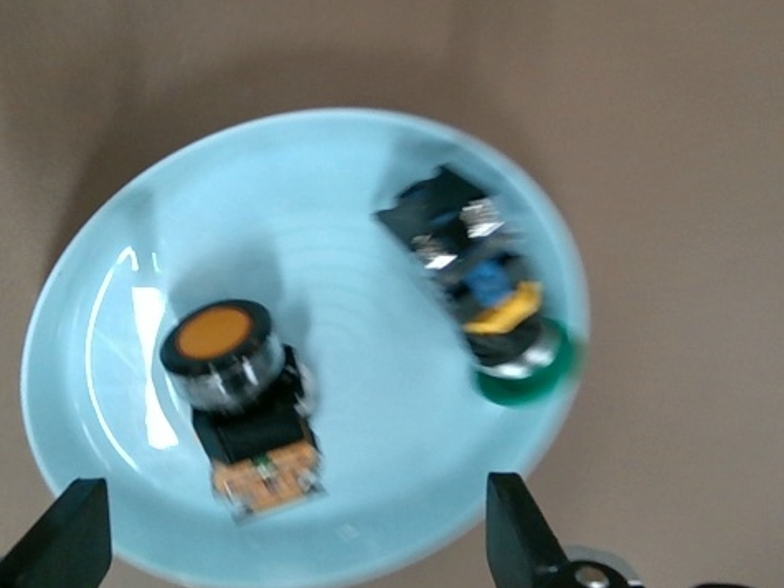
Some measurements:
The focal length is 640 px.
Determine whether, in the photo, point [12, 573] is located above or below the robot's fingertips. below
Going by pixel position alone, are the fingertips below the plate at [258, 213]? yes
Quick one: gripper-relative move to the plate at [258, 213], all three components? left: 1.6 cm; up: 6.9 cm; forward: 4.0 cm
